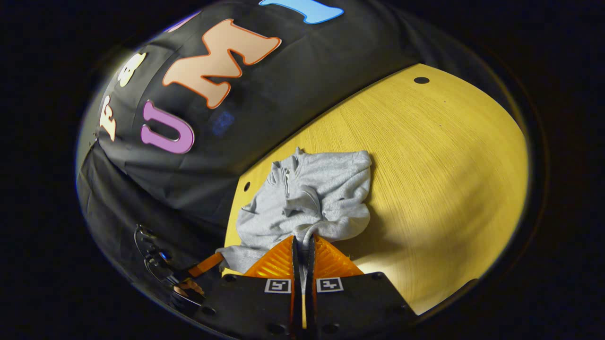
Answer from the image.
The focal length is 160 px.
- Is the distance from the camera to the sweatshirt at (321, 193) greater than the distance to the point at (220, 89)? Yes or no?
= No.
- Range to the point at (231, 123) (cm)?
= 49.6
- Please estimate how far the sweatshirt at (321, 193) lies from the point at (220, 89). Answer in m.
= 0.486
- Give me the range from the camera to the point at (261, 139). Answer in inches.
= 22.9
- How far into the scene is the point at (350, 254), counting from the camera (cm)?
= 24.0
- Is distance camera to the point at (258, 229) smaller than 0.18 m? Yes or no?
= No.
